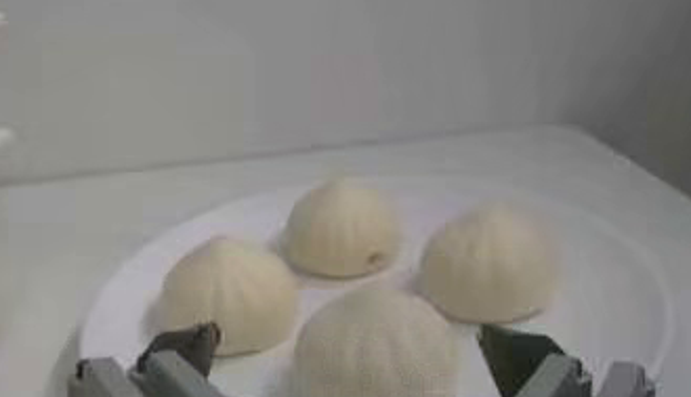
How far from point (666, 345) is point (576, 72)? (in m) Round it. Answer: 0.48 m
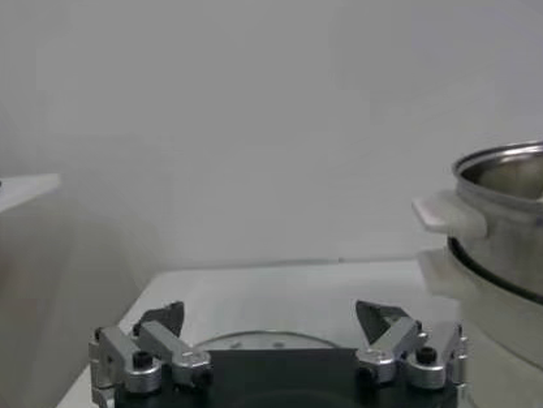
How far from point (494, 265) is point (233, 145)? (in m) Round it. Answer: 0.47 m
